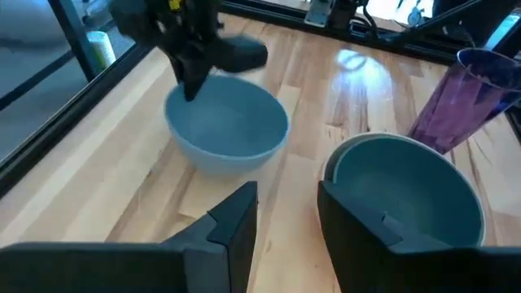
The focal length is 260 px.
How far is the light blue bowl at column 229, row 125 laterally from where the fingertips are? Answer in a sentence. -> The lateral shift required before the jaws line up with the light blue bowl at column 229, row 125 is 57 millimeters to the left.
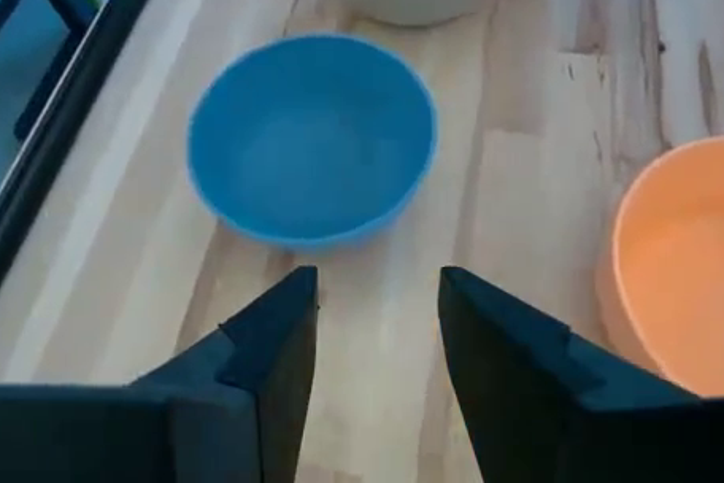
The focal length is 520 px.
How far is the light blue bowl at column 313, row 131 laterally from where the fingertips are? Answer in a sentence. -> The lateral shift required before the jaws line up with the light blue bowl at column 313, row 131 is 26 millimeters to the left.
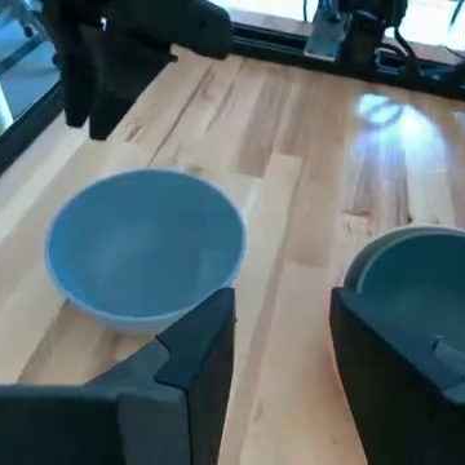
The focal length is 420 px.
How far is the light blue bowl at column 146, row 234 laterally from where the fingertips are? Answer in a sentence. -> The lateral shift required before the jaws line up with the light blue bowl at column 146, row 234 is 103 millimeters to the left.
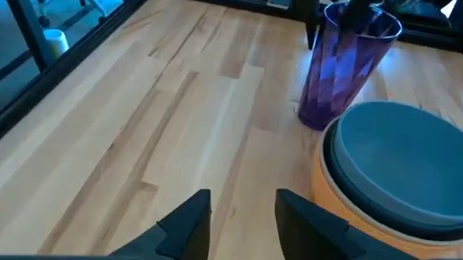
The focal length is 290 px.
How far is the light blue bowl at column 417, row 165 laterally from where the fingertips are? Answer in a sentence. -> The lateral shift required before the jaws line up with the light blue bowl at column 417, row 165 is 219 millimeters to the right.
